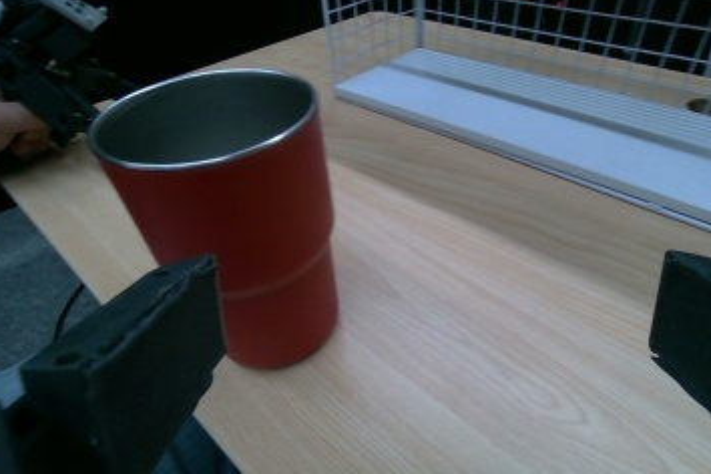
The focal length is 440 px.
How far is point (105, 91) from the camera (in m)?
0.439
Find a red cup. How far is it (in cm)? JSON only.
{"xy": [225, 207], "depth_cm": 15.3}
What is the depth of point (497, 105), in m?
0.427
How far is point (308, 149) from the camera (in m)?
0.166
